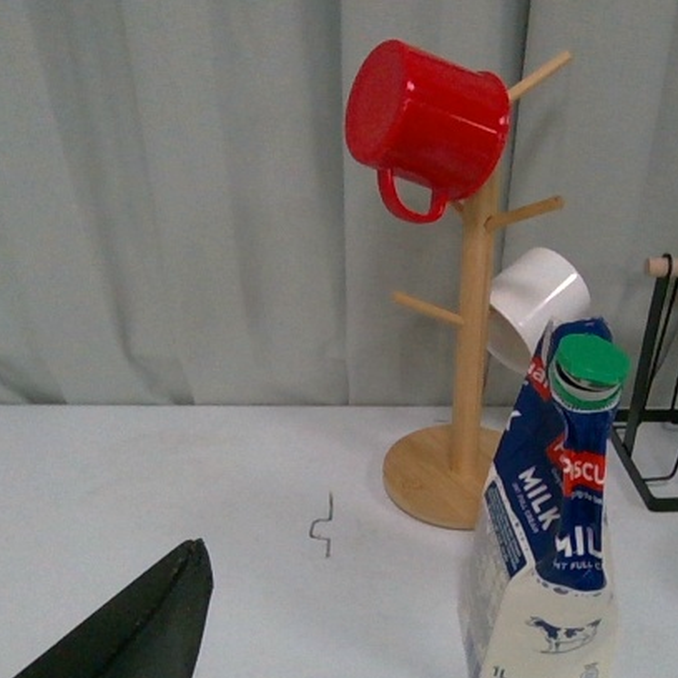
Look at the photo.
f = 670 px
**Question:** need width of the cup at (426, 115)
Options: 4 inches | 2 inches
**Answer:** 4 inches

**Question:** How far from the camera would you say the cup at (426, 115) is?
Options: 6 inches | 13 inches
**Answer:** 13 inches

